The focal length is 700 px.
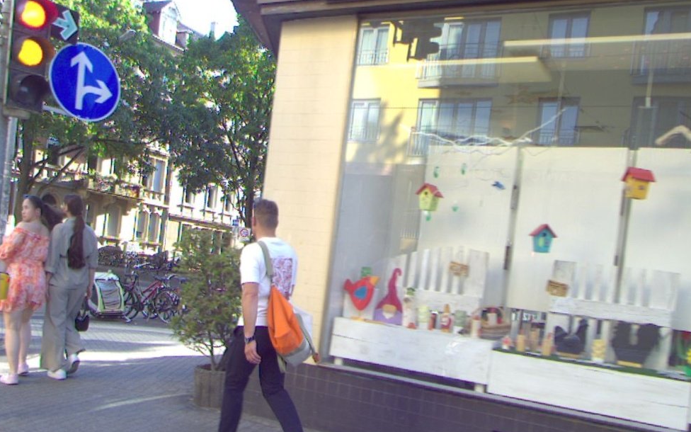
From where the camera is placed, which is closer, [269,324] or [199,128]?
[269,324]

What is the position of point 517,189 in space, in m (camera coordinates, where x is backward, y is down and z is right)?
(-5.83, -0.20, 1.42)

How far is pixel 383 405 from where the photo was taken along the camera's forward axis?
518 centimetres

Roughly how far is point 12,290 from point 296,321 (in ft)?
9.90

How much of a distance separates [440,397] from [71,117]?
3.57m

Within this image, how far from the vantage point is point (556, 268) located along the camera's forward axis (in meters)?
5.34

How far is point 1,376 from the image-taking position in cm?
682

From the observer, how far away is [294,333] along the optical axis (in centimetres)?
441

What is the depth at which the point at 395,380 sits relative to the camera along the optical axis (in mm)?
5215

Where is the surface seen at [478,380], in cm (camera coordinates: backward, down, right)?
(-494, 114, 96)

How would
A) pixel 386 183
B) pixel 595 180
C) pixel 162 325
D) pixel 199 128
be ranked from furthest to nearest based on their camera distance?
pixel 199 128 > pixel 162 325 > pixel 386 183 > pixel 595 180

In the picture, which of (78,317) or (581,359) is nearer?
(581,359)

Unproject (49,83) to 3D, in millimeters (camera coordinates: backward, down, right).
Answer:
(-5560, -977, -2286)

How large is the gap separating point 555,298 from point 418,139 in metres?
1.99

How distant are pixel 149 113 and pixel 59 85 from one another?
92.8 feet

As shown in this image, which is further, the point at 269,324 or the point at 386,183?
the point at 386,183

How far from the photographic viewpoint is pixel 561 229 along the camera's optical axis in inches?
214

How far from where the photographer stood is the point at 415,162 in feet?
21.1

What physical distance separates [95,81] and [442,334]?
11.2 feet

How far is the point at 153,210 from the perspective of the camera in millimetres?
51898

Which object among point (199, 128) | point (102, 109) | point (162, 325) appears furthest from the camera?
point (199, 128)

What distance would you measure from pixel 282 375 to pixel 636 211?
9.33 feet

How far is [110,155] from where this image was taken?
3915 cm
